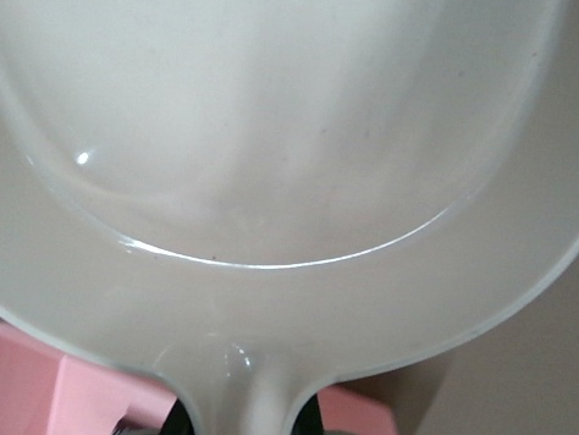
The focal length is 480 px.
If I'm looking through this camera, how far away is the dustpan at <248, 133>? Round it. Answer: 19cm.
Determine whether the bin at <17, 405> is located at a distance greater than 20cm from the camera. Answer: yes
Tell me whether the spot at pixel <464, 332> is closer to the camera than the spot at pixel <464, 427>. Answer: yes
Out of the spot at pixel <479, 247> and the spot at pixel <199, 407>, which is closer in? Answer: the spot at pixel <199, 407>
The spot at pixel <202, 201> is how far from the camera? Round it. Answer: Close to 19cm.
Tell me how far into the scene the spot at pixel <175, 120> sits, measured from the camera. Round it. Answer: Its depth is about 19cm.
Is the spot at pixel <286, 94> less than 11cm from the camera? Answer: no
